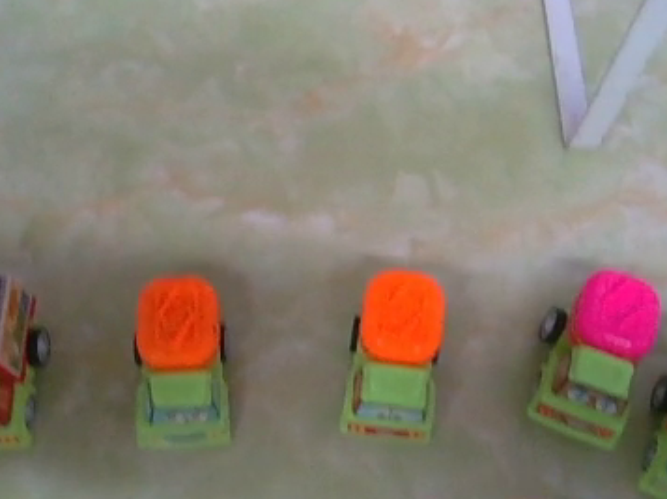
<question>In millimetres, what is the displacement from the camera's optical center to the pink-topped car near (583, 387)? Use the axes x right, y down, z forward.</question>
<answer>(76, 40, 223)</answer>
